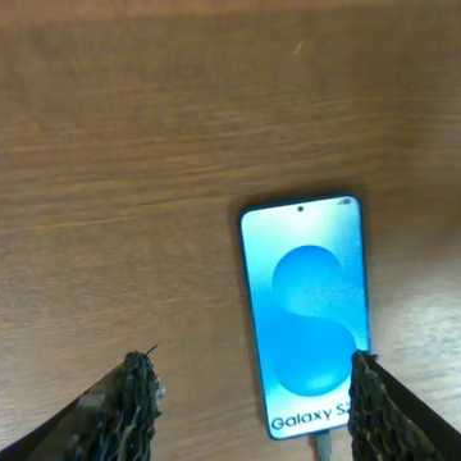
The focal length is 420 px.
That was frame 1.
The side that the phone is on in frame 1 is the right.
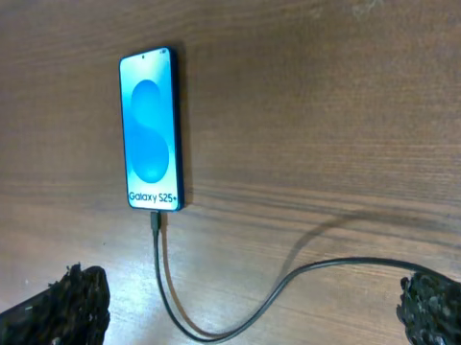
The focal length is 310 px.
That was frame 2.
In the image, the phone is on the left.
